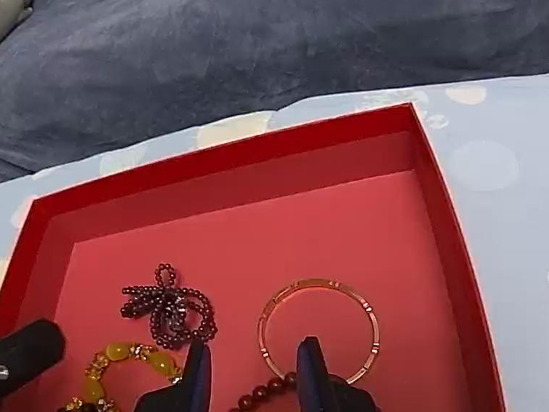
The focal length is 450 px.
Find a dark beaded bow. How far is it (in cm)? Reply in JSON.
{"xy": [167, 301], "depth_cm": 23.9}
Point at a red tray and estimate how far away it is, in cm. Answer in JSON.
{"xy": [347, 197], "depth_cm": 24.6}
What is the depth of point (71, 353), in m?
0.248
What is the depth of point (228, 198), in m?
0.265
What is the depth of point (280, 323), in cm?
21.7
